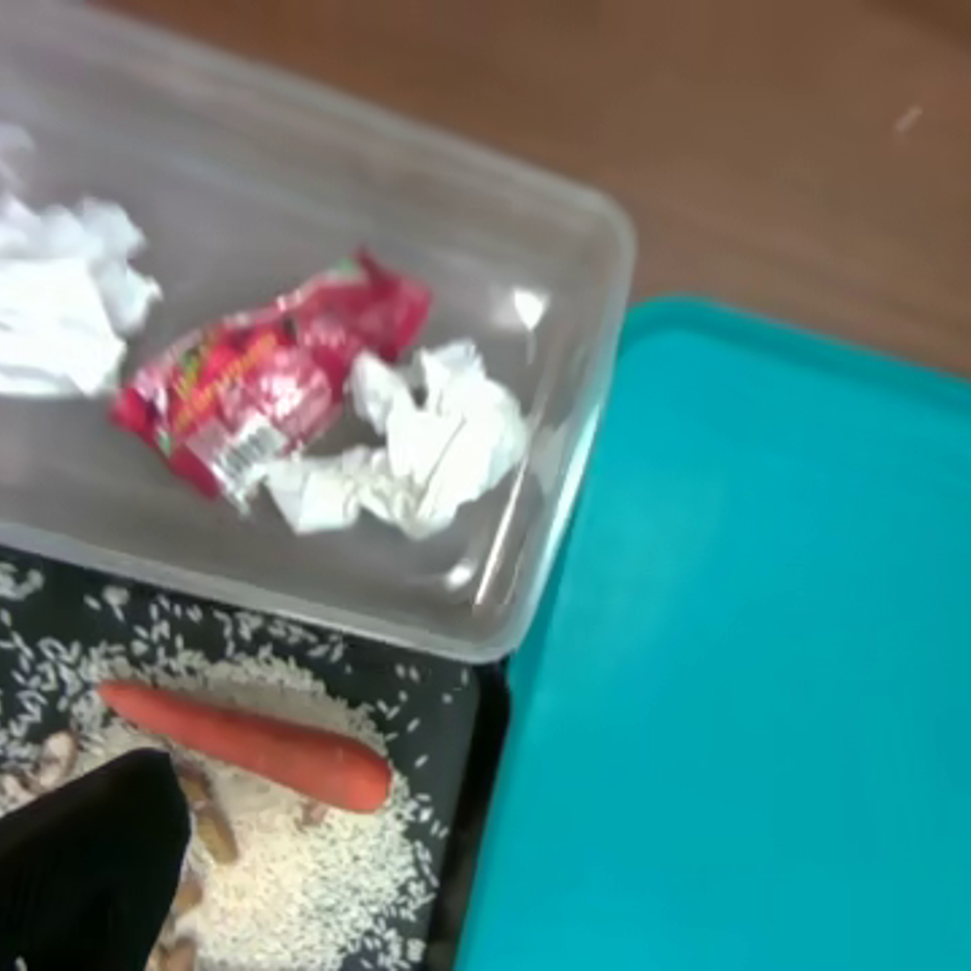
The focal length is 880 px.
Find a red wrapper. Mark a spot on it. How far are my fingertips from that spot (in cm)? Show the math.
Where the fingertips would meet: at (595, 797), depth ≈ 9.5 cm
Red wrapper: at (233, 400), depth ≈ 38.4 cm
Ahead = object depth − fingertip depth = 38.4 − 9.5 = 28.9 cm
Right of the fingertips ≈ -16.2 cm
Down from the fingertips ≈ -7.2 cm
Distance = √(ahead² + right² + down²) = √(28.9² + (-16.2)² + (-7.2)²) = 33.9 cm
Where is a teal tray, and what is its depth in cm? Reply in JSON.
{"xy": [802, 670], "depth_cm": 44.9}
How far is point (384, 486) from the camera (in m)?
0.381
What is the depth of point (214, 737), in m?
0.373
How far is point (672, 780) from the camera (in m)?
0.432
